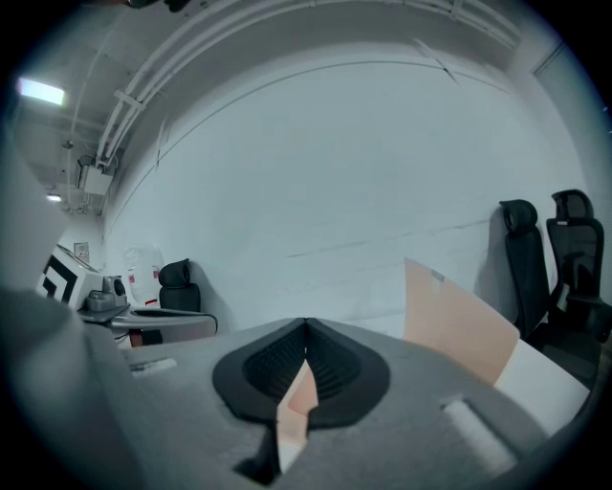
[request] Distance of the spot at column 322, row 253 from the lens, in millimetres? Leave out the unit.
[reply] 590
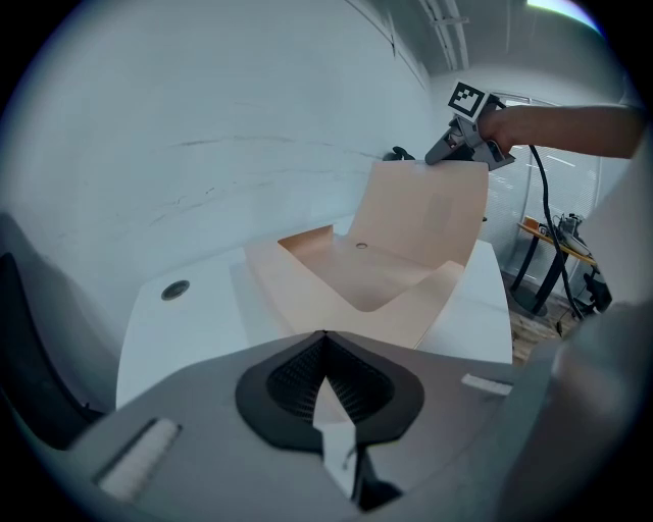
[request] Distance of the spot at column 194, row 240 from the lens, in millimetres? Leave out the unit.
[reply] 338
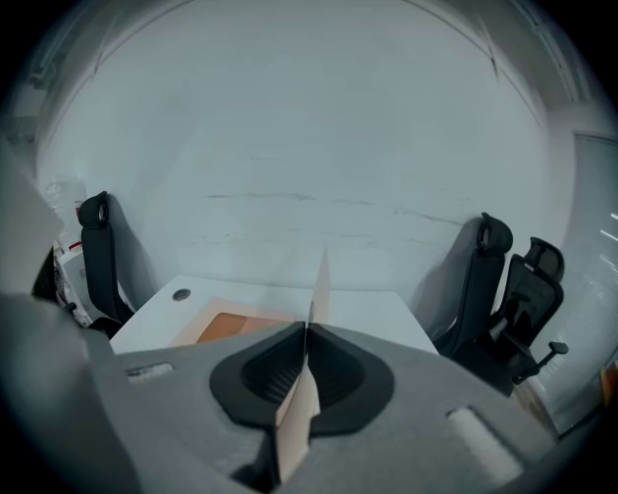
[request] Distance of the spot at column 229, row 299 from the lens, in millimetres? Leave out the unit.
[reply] 435
